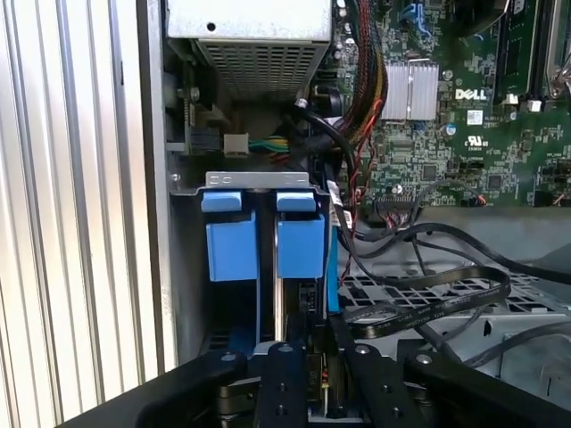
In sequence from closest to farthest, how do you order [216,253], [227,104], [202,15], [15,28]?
[202,15], [216,253], [227,104], [15,28]

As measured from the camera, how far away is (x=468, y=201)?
0.958ft

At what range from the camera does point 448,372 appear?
8.8cm

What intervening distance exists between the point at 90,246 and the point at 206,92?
0.670ft

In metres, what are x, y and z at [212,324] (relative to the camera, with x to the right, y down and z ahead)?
(-0.050, 0.074, 0.246)

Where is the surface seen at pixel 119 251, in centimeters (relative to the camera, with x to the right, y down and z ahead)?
(-14.4, 2.8, 30.8)

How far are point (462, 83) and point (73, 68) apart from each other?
0.32m

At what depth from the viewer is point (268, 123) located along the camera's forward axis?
0.902ft

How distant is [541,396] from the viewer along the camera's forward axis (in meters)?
0.20

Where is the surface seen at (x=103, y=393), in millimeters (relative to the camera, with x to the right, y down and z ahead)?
(-169, 163, 325)

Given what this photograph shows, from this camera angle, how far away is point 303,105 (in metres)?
0.27

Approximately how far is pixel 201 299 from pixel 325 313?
8.9 centimetres

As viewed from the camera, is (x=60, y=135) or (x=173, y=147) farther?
(x=60, y=135)

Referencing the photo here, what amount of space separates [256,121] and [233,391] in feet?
0.72

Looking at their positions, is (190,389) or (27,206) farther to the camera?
(27,206)

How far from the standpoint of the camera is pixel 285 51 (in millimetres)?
148

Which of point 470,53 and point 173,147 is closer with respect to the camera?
point 173,147

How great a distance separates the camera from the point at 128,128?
0.966 ft

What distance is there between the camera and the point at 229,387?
93 millimetres

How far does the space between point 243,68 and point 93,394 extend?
0.32 metres

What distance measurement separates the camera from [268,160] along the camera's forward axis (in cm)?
22.9

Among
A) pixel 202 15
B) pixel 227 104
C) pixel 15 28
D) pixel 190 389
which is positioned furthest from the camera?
pixel 15 28

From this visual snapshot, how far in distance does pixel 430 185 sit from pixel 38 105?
1.075ft
